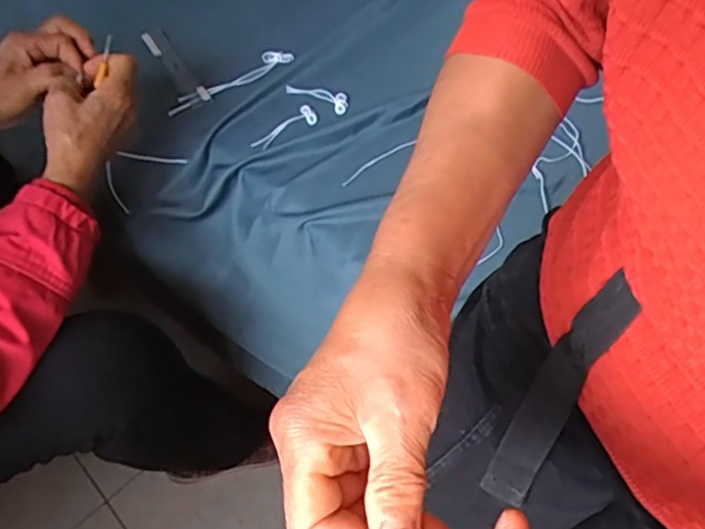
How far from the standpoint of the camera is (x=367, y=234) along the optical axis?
0.673 m

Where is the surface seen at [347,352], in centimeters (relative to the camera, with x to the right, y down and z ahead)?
(-0.2, 3.9, 26.8)

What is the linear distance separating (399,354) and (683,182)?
0.143 metres

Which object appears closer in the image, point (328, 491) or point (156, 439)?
point (328, 491)

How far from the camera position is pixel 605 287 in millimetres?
364

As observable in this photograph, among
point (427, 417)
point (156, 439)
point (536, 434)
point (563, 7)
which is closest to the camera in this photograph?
point (427, 417)

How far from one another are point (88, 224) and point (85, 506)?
61.9 cm

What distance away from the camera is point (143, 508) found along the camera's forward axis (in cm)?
97.9

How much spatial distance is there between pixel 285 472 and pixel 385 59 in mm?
651

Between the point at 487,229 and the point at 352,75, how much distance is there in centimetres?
50.6

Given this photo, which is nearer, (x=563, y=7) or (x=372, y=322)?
(x=372, y=322)

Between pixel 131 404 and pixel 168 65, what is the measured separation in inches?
17.00

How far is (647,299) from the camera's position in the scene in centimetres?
32.9

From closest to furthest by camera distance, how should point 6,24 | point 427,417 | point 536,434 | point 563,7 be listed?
1. point 427,417
2. point 563,7
3. point 536,434
4. point 6,24

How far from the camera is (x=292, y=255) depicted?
2.368 feet

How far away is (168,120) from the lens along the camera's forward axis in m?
0.719

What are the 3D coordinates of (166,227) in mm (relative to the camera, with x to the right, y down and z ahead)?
(-211, -42, 705)

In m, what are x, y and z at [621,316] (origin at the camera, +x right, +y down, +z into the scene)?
(0.159, 0.031, 0.350)

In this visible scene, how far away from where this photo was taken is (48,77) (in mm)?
600

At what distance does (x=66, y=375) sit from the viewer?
55.6 centimetres

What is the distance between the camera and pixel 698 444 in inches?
12.40

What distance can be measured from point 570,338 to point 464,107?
0.161 meters

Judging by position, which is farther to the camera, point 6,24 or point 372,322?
point 6,24
